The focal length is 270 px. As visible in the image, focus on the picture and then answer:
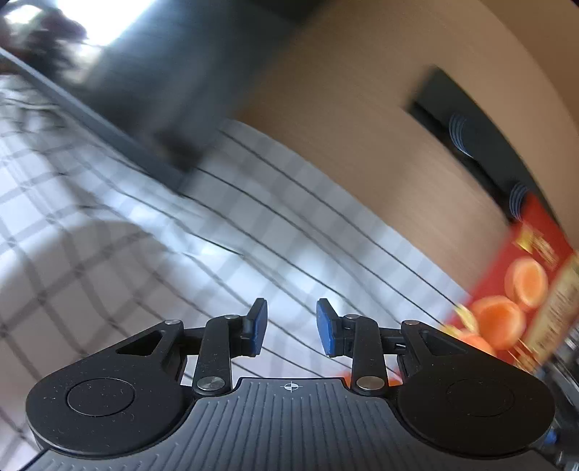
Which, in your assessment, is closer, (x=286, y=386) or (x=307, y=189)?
(x=286, y=386)

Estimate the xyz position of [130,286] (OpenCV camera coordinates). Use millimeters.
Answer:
(-136, 40, 201)

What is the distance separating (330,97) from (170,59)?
209 mm

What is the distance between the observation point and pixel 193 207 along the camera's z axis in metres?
0.30

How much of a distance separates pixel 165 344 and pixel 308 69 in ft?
1.15

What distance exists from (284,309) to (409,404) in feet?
0.79

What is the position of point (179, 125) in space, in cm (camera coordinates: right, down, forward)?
(-9.1, -9.3, 19.7)

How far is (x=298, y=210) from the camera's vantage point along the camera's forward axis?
0.36 m

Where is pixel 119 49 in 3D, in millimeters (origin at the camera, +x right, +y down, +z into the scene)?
(-167, -184, 176)

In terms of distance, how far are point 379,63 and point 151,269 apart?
1.219ft

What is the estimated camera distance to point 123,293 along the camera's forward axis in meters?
0.19

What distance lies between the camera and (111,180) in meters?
0.27

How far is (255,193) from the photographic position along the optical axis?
0.31m

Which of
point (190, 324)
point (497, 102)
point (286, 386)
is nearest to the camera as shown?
point (286, 386)

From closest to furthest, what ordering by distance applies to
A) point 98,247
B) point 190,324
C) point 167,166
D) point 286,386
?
point 286,386
point 98,247
point 167,166
point 190,324

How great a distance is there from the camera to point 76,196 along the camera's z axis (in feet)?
0.56

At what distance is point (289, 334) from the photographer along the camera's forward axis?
0.29 metres

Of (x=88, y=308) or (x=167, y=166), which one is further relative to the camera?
(x=167, y=166)

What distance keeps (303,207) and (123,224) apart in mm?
225

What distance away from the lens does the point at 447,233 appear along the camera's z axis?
0.36m

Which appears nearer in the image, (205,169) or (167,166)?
(167,166)

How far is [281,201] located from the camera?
0.32 m

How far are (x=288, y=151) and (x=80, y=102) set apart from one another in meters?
0.26
